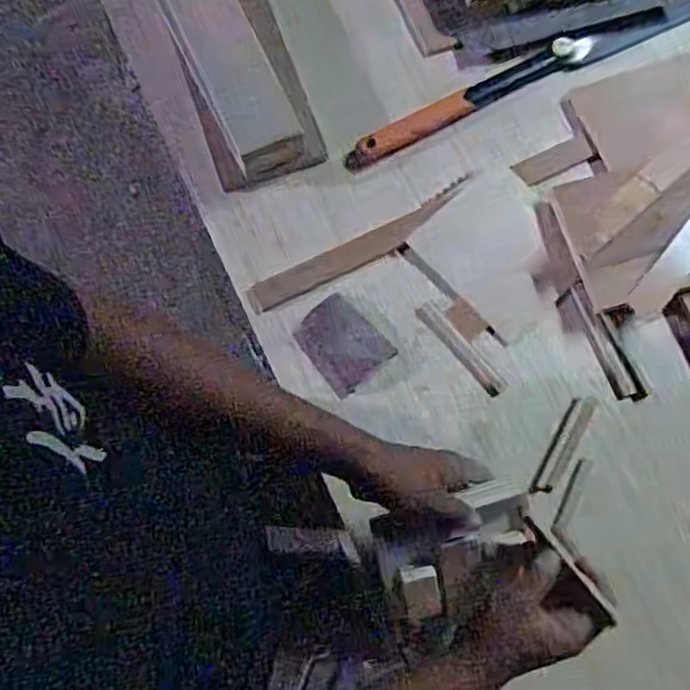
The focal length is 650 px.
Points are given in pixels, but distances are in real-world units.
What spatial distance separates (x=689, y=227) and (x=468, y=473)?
40.3 cm

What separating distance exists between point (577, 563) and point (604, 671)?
205 mm

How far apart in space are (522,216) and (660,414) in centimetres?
27.6

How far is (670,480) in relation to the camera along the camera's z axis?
695 mm

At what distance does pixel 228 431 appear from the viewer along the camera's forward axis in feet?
1.713

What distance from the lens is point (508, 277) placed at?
75.8cm

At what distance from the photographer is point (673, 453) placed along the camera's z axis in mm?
700

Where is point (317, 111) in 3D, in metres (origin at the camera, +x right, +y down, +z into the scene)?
(-0.038, -0.321, 0.887)

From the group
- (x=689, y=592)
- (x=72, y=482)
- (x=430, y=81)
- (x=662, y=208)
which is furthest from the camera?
(x=430, y=81)

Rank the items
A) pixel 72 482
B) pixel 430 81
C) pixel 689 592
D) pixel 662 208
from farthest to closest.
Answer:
pixel 430 81, pixel 662 208, pixel 689 592, pixel 72 482

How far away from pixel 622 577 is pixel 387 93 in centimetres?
66.1

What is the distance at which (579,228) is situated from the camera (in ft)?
2.487

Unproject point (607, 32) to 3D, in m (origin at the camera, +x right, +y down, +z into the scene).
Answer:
(0.341, -0.407, 0.841)

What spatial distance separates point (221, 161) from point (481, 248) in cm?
32.4

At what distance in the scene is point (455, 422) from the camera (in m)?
0.725

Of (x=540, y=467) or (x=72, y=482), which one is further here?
(x=540, y=467)

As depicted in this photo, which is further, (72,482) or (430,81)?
(430,81)

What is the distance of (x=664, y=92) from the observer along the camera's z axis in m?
0.813

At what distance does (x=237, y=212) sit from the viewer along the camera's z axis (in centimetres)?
80.5

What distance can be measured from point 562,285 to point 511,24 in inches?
14.11

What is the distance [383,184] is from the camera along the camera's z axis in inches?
31.14

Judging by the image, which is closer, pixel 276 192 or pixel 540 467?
pixel 540 467

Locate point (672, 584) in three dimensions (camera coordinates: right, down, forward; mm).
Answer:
(342, 250, 674)
